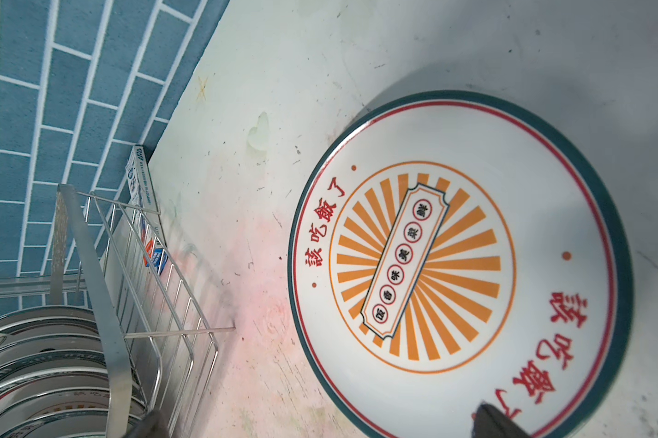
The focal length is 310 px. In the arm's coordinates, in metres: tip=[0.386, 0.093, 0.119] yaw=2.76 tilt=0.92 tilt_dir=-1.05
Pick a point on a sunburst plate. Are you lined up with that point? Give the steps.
Sunburst plate: at (442, 268)
Going straight down, the gripper lands at: (447, 356)
Gap right in the picture ≈ -0.002 m
Gap up in the picture ≈ 0.041 m
Picture right, in the arm's axes = (cos(yaw), sin(yaw)) = (cos(2.76), sin(2.76)) = (-0.928, 0.372)
Picture up, in the arm's axes = (-sin(yaw), cos(yaw)) = (-0.372, -0.928)
Move = gap right * picture right + gap up * picture up = -0.002 * (-0.928, 0.372) + 0.041 * (-0.372, -0.928) = (-0.013, -0.039) m
Target = tip + move = (0.386, 0.093) + (-0.013, -0.039) = (0.373, 0.054) m
Distance to move = sqrt((-0.013)^2 + (-0.039)^2) = 0.041 m
Lined up (within 0.02 m)? 0.041 >= 0.02, so no
